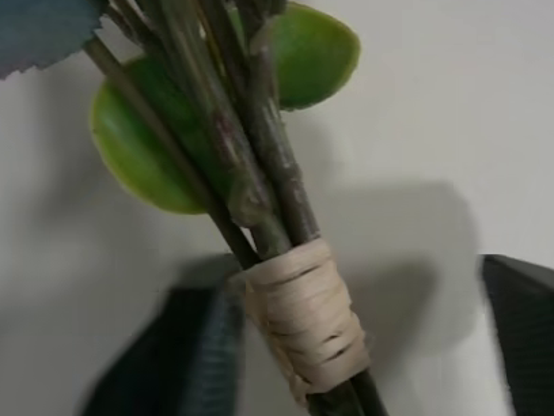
<question>Looking at this photo, is the surface at 7,220 or the tan binding @ 306,314 farther from where the picture was taken? Use a full sentence.</question>
<answer>Checking the surface at 7,220 against the tan binding @ 306,314, the farther from the camera turns out to be the surface at 7,220.</answer>
<question>Tell me the distance from the camera to the surface at 333,351. Use a full sentence.</question>
<answer>In this image, the depth of the surface at 333,351 is roughly 8.7 cm.</answer>
<question>From the surface at 64,42, how far is the tan binding @ 306,314? Use a full sentence.</question>
<answer>The distance from the surface at 64,42 to the tan binding @ 306,314 is 5.8 cm.</answer>
<question>How far off is the surface at 448,312 from whoever took this picture? Use a full sentence.</question>
<answer>From the viewpoint of this photo, the surface at 448,312 is 10.8 cm away.</answer>
<question>What's the depth to the surface at 64,42? Use a full sentence.</question>
<answer>Measured from the camera, the surface at 64,42 is 9.0 cm away.</answer>
<question>What is the depth value of the surface at 143,171? Use a full sentence.</question>
<answer>From the lens, the surface at 143,171 is about 9.8 cm away.</answer>
<question>How far is the surface at 398,188 from where the picture was taken? Use a full sentence.</question>
<answer>The camera sees the surface at 398,188 at a depth of 11.2 cm.</answer>
<question>Distance of the surface at 437,287 from camera < 6 cm? (yes/no)</question>
<answer>no</answer>
